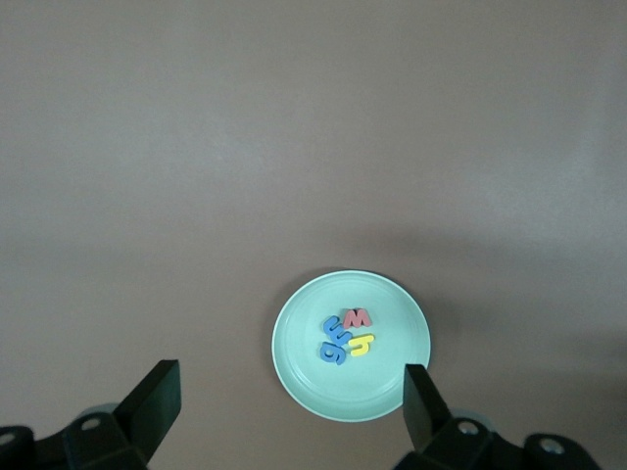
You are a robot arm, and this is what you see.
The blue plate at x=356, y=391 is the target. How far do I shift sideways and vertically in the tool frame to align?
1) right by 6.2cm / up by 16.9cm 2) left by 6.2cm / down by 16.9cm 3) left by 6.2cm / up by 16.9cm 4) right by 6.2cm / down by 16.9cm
4

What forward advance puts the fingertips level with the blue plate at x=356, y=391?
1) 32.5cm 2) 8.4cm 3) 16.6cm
1

